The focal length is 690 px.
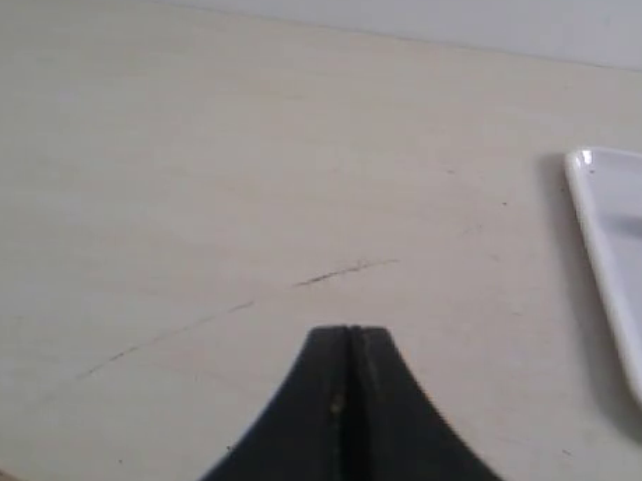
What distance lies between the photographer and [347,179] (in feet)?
1.54

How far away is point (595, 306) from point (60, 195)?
1.060ft

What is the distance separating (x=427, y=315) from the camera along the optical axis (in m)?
0.38

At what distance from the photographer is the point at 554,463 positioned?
315mm

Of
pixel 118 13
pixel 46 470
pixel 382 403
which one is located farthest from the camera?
pixel 118 13

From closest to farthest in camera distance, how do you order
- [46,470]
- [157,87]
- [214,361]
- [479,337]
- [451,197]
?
[46,470] < [214,361] < [479,337] < [451,197] < [157,87]

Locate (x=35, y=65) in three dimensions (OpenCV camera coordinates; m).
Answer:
(-0.225, -0.139, 0.548)

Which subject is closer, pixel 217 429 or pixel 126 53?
pixel 217 429

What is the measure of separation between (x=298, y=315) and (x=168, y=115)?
0.719ft

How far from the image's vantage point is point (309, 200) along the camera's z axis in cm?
44.7

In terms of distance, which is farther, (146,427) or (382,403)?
(146,427)

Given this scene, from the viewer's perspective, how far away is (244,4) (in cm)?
66.3

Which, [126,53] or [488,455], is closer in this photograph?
[488,455]

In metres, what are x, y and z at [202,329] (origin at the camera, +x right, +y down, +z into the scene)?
(-0.060, 0.044, 0.354)

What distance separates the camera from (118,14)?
0.64 meters

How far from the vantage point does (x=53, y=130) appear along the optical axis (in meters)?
0.48

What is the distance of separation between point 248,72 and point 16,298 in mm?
294

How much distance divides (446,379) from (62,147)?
0.962 ft

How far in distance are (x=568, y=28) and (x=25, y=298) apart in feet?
1.76

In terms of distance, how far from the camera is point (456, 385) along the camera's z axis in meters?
0.34

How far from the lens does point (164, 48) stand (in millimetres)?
597

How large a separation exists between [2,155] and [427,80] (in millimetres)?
347

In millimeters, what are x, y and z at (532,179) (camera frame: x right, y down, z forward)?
(153, -44, 493)
